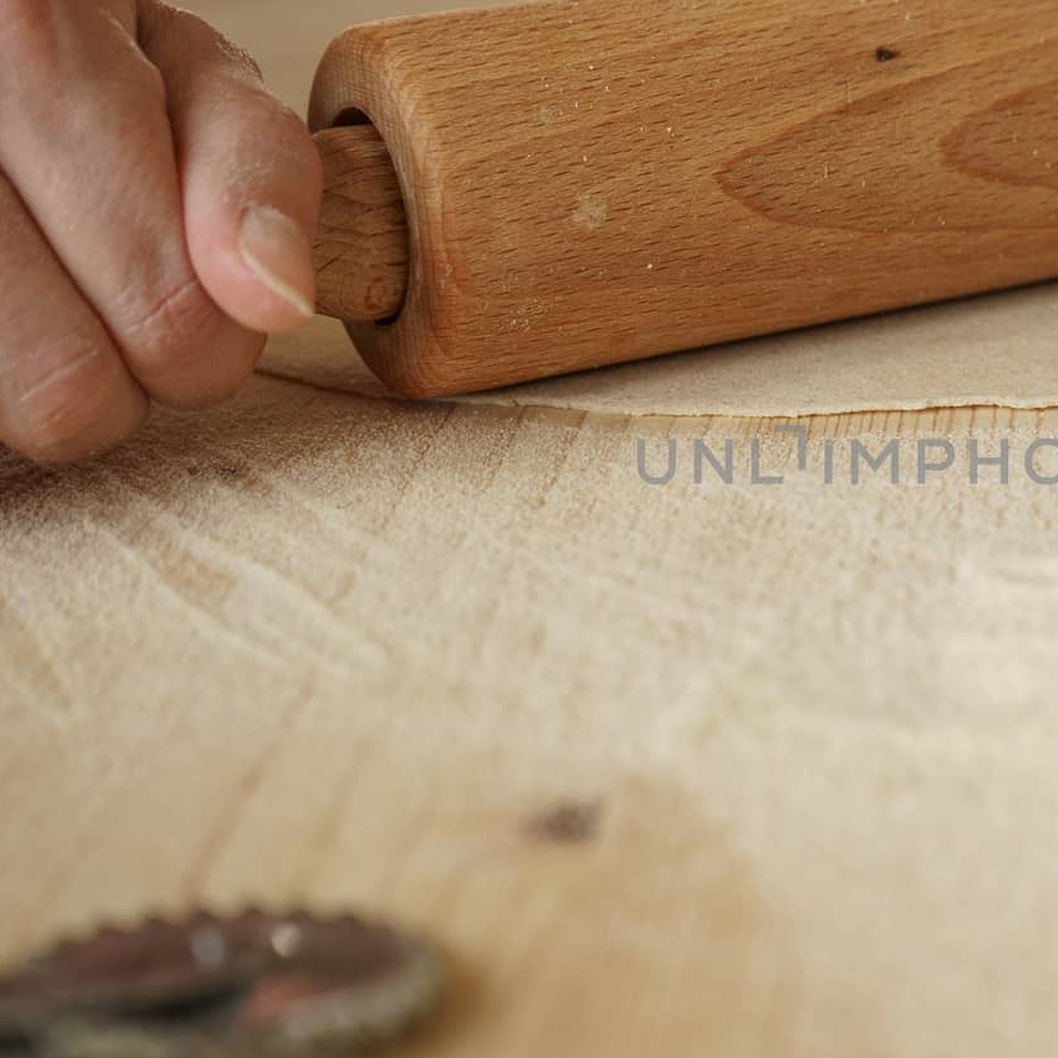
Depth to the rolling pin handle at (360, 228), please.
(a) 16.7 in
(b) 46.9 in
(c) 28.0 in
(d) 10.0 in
a
